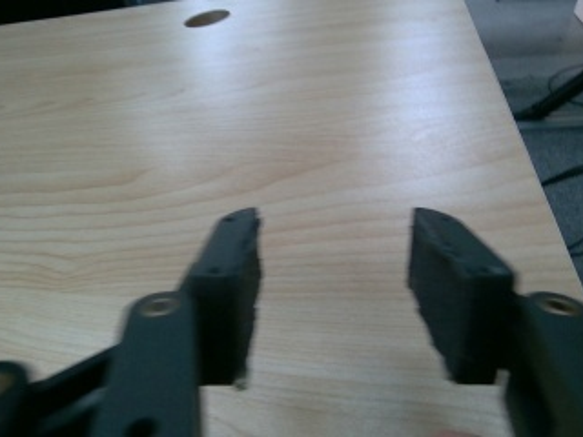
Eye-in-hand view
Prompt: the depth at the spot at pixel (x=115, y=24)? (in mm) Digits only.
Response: 470

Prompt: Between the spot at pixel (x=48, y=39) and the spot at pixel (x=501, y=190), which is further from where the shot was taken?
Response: spot at pixel (x=48, y=39)

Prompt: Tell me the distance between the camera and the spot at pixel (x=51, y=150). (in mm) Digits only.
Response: 275

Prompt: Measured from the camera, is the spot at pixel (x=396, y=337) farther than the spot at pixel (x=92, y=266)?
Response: nope

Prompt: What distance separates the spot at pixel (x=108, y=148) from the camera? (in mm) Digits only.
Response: 263

